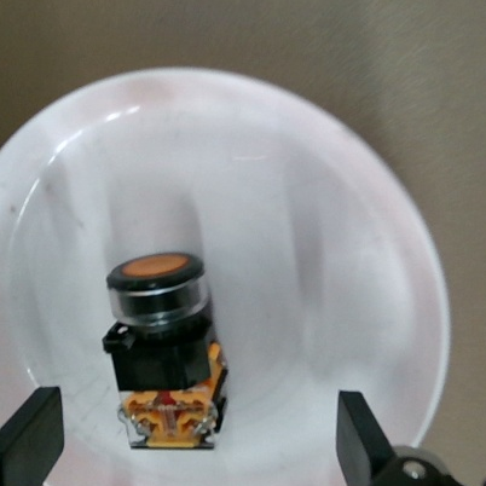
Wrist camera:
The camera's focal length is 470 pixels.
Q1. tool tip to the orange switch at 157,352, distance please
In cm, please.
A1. 2.4 cm.

